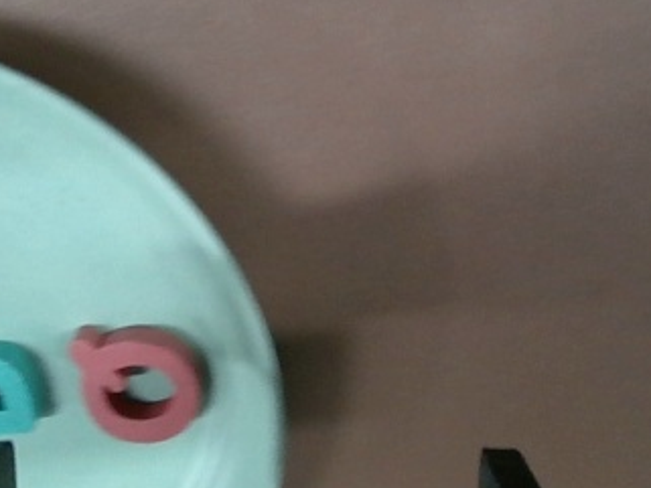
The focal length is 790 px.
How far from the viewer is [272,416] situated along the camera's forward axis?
19.4cm

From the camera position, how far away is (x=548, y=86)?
0.192m

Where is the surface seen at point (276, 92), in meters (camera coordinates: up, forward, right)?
(0.038, 0.192, -0.012)

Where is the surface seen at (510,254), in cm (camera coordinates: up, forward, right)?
(-0.2, 21.0, 4.8)

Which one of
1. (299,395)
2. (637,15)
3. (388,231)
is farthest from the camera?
(299,395)

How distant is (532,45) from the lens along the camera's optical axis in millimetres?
188

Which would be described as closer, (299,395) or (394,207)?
(394,207)

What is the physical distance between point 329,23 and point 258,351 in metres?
0.080

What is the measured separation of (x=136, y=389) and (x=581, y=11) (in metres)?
0.152

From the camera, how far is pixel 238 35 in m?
0.187

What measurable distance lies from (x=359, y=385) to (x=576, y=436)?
6.5 centimetres

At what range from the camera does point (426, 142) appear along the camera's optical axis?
0.197 m

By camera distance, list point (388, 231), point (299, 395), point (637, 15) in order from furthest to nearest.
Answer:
1. point (299, 395)
2. point (388, 231)
3. point (637, 15)

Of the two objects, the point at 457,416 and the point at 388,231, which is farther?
the point at 457,416

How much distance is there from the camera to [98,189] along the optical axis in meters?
0.195

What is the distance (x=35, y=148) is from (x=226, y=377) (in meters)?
0.077

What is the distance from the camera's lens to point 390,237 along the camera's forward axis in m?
0.208

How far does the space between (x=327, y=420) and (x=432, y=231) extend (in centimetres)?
6.5

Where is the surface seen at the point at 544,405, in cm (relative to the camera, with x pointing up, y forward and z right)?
(-4.6, 22.8, 6.2)

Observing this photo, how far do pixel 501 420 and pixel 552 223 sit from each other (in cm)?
6.1

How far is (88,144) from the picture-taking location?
185mm

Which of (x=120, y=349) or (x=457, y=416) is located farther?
(x=457, y=416)

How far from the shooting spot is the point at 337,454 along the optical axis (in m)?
0.235
